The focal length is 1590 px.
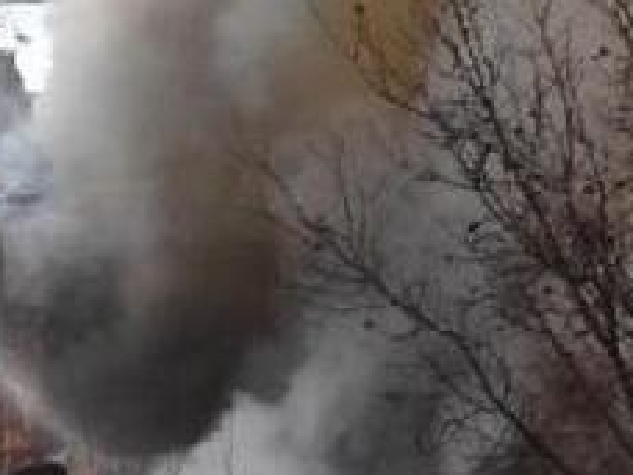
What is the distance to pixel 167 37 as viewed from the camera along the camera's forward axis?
14.8 m

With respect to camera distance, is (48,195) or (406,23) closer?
(406,23)

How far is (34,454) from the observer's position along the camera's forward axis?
10560 mm

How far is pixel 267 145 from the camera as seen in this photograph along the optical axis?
45.4 feet

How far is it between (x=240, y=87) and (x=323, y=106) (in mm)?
922

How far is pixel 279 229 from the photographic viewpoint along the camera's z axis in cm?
1380

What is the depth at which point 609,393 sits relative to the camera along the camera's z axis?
35.9ft

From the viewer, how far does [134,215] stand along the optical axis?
14.3 m

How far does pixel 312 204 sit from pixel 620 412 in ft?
10.9

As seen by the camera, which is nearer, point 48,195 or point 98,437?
point 98,437

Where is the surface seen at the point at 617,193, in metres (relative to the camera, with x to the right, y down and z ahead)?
(1.96, -0.29, 10.32)

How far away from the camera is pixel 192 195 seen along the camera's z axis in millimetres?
14291

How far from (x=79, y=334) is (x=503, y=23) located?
14.7 ft

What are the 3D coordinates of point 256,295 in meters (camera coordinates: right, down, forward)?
(-0.53, 0.52, 14.21)

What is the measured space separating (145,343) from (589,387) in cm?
488

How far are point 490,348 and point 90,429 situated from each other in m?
3.25

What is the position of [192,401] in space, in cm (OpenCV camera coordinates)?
(-104, 138, 1345)

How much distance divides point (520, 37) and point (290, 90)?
102 inches

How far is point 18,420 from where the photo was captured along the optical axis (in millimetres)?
11003

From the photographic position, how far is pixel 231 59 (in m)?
14.2

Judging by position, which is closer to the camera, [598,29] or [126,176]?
[598,29]
